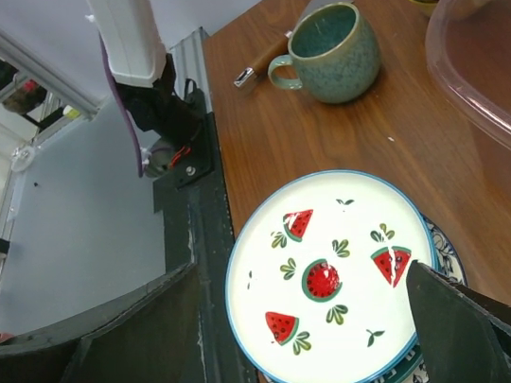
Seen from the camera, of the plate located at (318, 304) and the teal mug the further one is the teal mug.
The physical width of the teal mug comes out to 118 millimetres.
